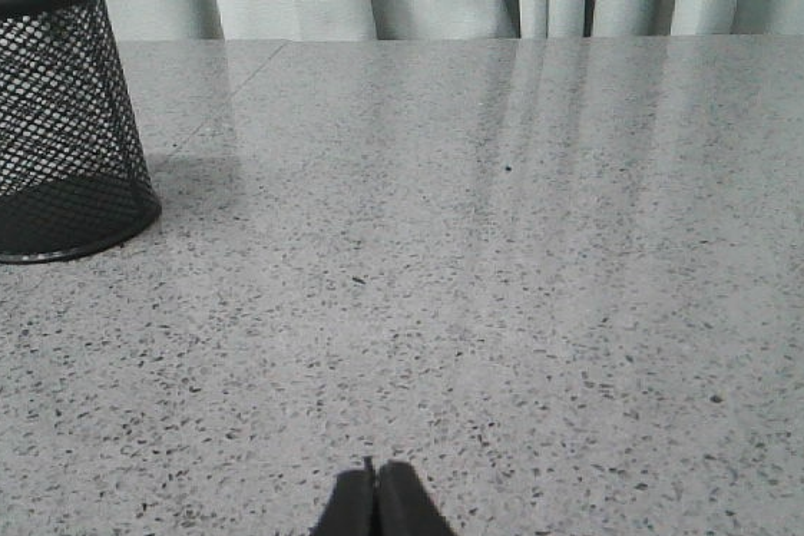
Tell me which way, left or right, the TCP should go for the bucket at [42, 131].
left
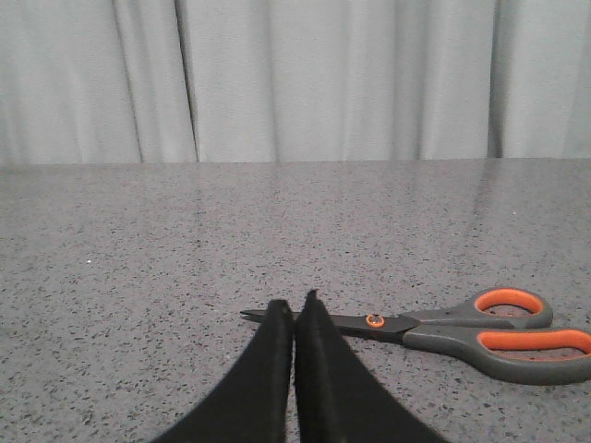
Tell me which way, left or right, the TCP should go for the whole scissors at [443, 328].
right
